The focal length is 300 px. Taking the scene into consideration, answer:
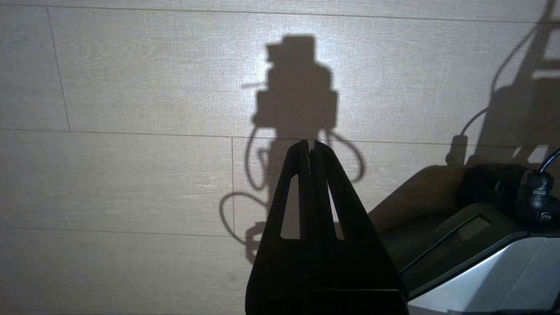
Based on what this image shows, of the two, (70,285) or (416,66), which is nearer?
(416,66)

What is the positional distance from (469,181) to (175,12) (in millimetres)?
547

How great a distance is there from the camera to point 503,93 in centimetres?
48.4

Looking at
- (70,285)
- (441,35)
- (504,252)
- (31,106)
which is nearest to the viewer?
(504,252)

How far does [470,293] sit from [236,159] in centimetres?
38.1

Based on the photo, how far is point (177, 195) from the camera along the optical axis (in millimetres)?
551

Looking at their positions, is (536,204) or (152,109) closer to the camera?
(536,204)

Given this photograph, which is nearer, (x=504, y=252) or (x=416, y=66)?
(x=504, y=252)

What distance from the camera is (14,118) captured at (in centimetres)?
52.3

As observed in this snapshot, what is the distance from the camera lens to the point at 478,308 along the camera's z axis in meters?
0.310

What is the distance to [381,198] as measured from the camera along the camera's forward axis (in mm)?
540

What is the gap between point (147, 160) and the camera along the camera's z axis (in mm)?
534

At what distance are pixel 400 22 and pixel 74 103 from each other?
1.805 feet

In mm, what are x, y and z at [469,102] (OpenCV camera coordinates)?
(314, -91, 489)

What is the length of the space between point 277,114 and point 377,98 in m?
0.169

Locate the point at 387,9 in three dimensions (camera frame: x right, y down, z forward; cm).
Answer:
(16.4, -22.6, 45.5)

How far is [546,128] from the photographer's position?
49.6cm

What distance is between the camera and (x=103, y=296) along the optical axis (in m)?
0.626

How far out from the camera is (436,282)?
315 mm

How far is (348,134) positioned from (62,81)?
0.488m

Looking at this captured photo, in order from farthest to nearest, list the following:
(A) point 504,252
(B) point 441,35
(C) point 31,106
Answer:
(C) point 31,106
(B) point 441,35
(A) point 504,252

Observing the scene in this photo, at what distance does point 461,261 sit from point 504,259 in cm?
3.8

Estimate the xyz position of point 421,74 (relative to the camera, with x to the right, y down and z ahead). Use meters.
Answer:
(0.229, -0.135, 0.479)
